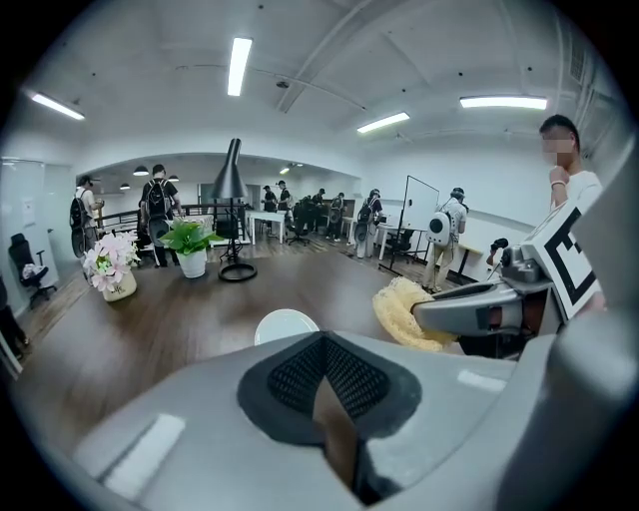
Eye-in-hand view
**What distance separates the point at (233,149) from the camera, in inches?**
Roughly 17.0 in.

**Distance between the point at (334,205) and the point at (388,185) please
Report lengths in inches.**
I get 61.4 in.

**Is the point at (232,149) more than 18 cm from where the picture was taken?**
yes

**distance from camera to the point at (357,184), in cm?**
Its depth is about 428.2 cm.

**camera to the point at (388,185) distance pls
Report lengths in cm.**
353.9 cm, roughly.

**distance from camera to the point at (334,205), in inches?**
It's 163.7 in away.

